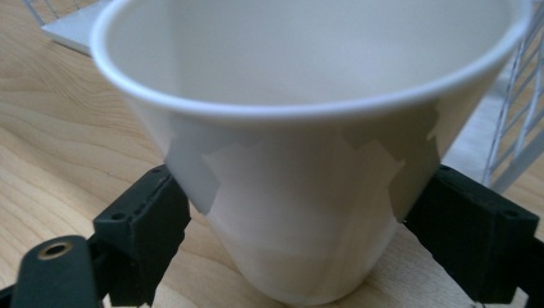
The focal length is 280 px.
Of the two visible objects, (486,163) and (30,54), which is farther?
(30,54)

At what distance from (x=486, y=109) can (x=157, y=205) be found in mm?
166

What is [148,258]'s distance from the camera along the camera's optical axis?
68 mm

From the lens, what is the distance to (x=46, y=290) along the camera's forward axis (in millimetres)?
49

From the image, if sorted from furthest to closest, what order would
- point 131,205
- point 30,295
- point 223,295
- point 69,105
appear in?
point 69,105 → point 223,295 → point 131,205 → point 30,295

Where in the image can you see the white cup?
[302,193]

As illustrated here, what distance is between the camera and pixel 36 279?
0.051m

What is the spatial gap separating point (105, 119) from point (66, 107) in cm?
4.5

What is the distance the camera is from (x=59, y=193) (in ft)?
0.522

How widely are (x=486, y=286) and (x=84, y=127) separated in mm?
229

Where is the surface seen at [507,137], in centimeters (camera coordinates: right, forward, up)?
(12.7, 14.9, 0.8)

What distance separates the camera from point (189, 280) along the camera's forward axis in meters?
0.121

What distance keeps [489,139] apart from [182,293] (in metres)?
0.159

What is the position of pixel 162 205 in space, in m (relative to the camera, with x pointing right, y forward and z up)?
(-0.029, 0.074, -0.014)

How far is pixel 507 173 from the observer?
0.317 feet

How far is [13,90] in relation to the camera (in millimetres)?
237

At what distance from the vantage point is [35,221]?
0.487 ft

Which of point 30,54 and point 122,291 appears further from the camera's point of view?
point 30,54
